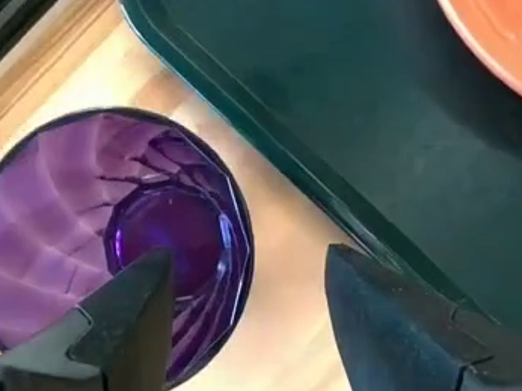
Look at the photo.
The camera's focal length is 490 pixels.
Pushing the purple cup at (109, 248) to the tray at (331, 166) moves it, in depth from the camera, farther
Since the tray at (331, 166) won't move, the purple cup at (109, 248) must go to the right in the image to meet it.
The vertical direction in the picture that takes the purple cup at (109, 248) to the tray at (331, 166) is up.
